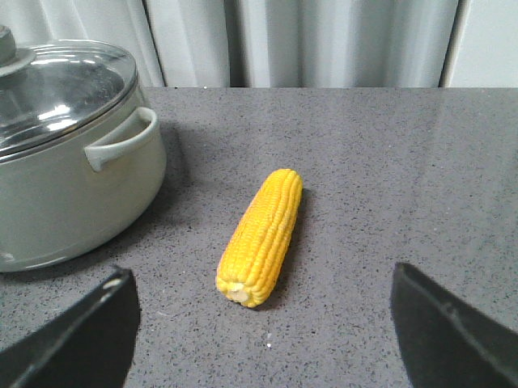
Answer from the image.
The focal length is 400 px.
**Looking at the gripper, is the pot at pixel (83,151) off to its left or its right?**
Confirmed: left.

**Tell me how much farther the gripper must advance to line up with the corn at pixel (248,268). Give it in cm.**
It's 17.2 centimeters.

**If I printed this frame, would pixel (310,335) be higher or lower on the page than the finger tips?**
Pixel (310,335) is lower in the frame.

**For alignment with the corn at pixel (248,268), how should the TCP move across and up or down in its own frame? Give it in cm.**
It's 0.9 centimeters left and 10.1 centimeters down.

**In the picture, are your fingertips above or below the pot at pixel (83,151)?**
In the picture, the fingertips are below the pot at pixel (83,151).

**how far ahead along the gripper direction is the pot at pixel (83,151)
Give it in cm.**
The pot at pixel (83,151) is 20.5 centimeters ahead.

